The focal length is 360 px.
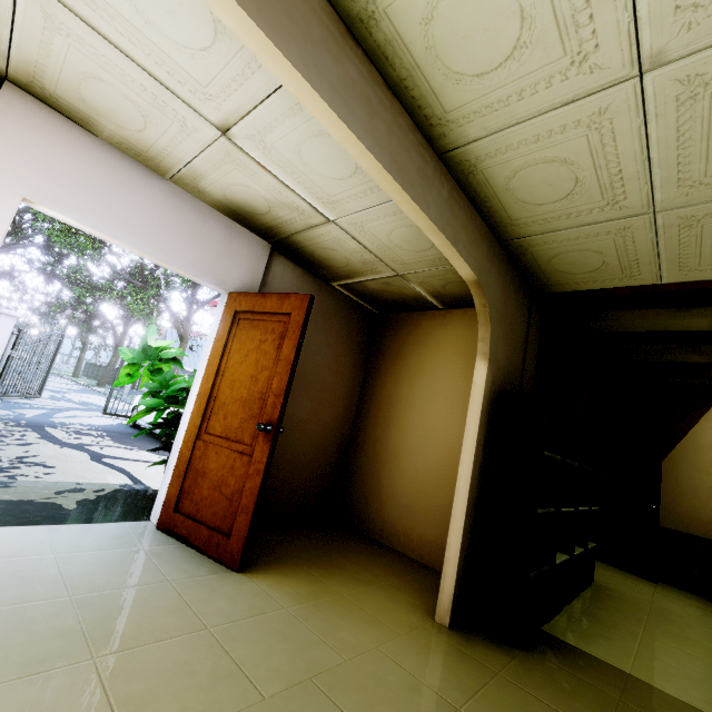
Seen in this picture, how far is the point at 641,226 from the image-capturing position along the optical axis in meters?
2.32

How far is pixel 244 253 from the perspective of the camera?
11.4 ft

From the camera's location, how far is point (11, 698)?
1217 mm

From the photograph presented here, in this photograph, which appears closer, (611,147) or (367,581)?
(611,147)

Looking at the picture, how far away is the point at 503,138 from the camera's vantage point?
6.29ft

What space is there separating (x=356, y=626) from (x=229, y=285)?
286 centimetres

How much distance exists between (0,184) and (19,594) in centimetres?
237

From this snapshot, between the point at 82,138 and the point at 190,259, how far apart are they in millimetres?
1037

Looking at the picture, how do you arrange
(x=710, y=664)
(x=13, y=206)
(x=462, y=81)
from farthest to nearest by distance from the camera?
(x=710, y=664) → (x=13, y=206) → (x=462, y=81)

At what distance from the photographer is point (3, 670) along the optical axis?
1315 mm

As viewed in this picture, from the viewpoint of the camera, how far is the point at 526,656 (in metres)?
2.24

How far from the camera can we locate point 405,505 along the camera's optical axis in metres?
3.87

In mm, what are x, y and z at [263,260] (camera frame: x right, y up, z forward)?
(-943, 966, 3615)

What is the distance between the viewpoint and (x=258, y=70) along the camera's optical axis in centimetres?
180

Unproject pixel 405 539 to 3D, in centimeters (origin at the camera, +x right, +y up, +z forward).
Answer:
(52, -193, 376)

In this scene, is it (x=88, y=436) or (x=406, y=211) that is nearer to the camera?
(x=406, y=211)

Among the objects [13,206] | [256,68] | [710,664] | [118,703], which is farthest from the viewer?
[710,664]

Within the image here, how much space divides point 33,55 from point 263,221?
165 centimetres

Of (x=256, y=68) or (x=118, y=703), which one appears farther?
(x=256, y=68)

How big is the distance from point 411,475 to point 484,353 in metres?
1.82

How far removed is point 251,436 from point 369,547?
187 centimetres

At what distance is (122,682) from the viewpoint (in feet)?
4.53

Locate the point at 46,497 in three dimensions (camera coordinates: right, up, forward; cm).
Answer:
(-264, -121, 304)
